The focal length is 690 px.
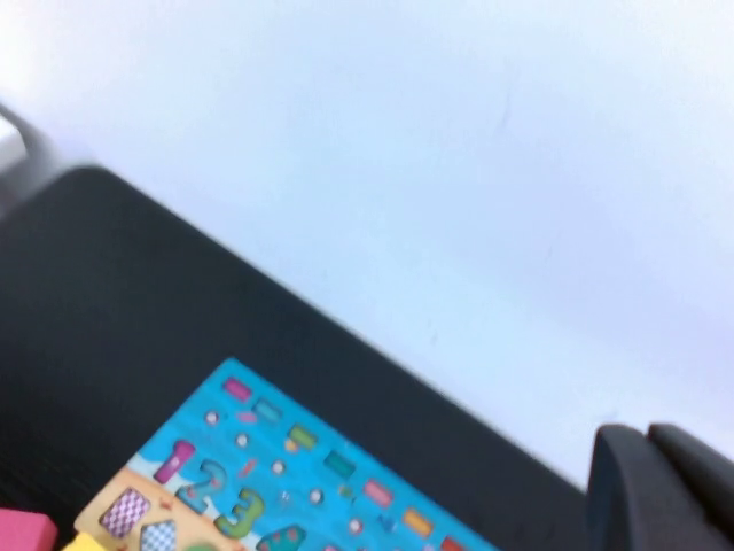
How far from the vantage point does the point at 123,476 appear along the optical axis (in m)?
0.549

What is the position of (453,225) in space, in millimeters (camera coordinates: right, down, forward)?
(73, -44, 528)

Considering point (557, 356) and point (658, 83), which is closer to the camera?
point (658, 83)

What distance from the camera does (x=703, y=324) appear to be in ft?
1.543

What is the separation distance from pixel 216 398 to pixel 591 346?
311 millimetres

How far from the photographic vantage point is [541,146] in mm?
450

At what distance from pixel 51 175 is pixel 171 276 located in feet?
0.798

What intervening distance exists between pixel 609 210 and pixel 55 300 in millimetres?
479

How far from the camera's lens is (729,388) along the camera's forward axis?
492 mm

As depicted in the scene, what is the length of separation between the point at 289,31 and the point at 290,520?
372mm

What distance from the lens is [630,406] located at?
1.803 feet

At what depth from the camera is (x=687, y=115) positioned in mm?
393

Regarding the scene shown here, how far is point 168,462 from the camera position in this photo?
55.9 cm

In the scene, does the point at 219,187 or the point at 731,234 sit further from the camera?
the point at 219,187

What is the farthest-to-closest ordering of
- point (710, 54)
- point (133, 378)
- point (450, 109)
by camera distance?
point (133, 378)
point (450, 109)
point (710, 54)

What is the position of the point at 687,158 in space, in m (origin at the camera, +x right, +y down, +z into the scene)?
(0.192, -0.072, 0.408)

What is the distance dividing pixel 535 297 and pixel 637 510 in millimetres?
458

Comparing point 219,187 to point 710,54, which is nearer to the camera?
point 710,54

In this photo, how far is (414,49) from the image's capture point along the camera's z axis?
0.456m

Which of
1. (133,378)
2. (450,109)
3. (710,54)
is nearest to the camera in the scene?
(710,54)

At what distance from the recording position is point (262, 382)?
61.2cm

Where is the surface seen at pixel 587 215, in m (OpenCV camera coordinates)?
(0.153, -0.045, 0.463)

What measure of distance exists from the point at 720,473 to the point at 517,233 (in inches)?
16.44
